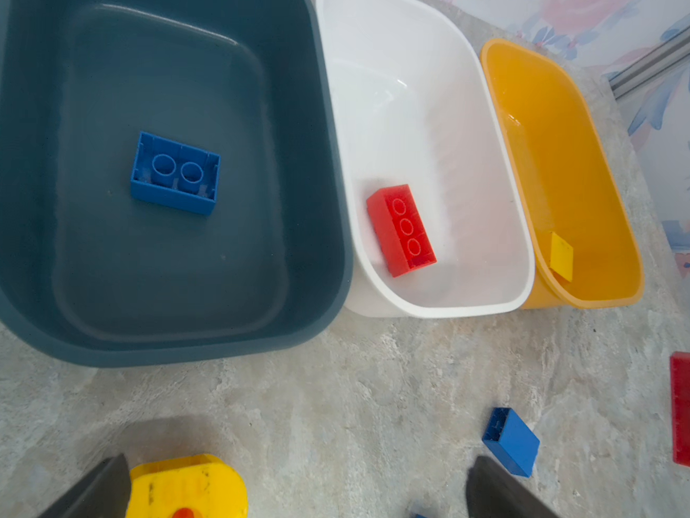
Measured from the camera, pixel 206,374 is 19.9 cm away.
The blue brick at 175,172 is at a depth of 20.0 cm.
Pixel 50,351 has a depth from the camera of 11.4 cm.
Pixel 339,383 lies at roughly 24.4 cm from the camera.
Depth comparison of pixel 338,459 and pixel 157,303: the farther is pixel 338,459.
The straight-line distance between pixel 339,383 and the blue brick at 175,172 is 16.7 cm.
From where the picture was taken, pixel 470,154 is about 33.0 cm away.
